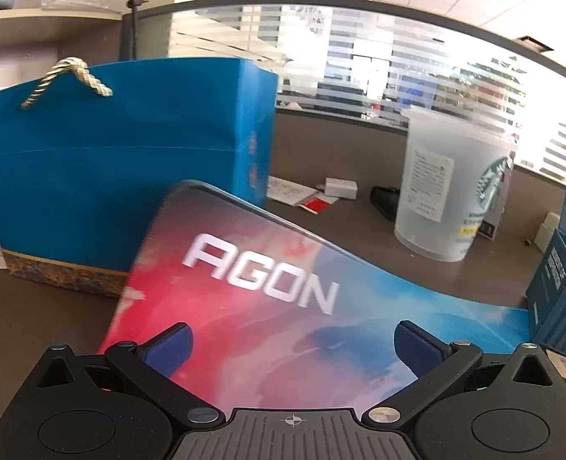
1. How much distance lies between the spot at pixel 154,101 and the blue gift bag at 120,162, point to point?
1.9 in
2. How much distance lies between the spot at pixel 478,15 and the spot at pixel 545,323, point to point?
191.7 in
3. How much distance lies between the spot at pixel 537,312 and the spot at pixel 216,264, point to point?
12.8 in
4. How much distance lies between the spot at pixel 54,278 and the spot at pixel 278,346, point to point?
8.9 in
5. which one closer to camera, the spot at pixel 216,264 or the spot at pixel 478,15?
the spot at pixel 216,264
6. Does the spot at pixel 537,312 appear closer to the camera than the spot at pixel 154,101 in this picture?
no
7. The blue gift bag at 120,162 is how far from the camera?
7.4 in
